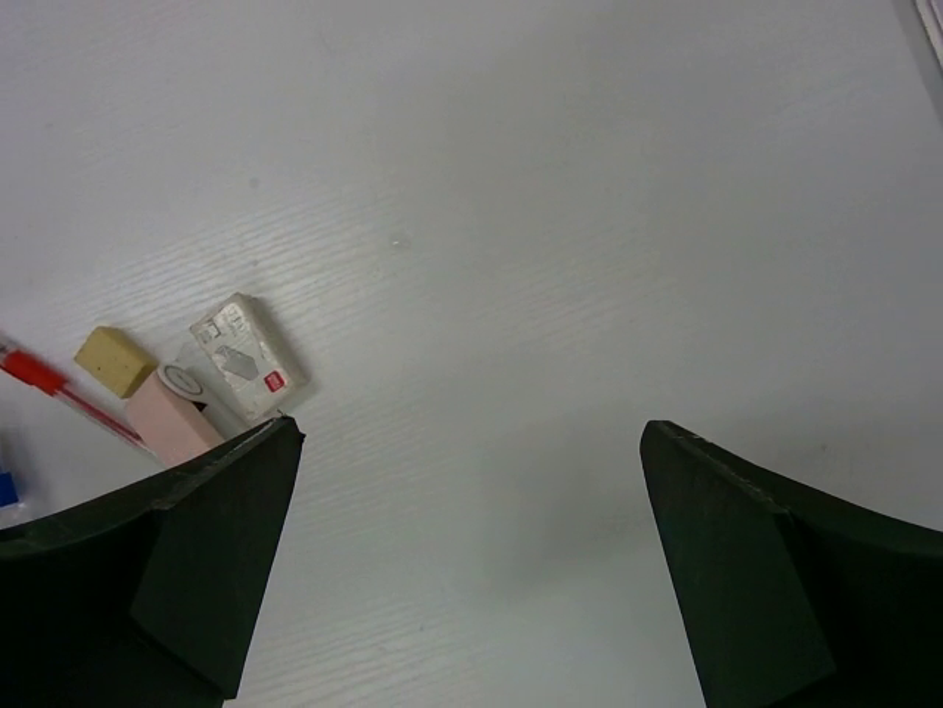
The gripper needs to line up with the white labelled eraser near (246, 354); what side-to-side move does that take?
Options: 10.5 cm left | 10.5 cm right
-> 10.5 cm left
From the wrist camera view, how far is the pink eraser near (179, 413) from the fingertips?
Options: 8.6 cm | 12.0 cm | 16.9 cm | 23.8 cm
-> 16.9 cm
Would the white labelled eraser near (246, 354) remain out ahead of the end effector after it moves 20 cm forward?
Options: No | Yes
-> No
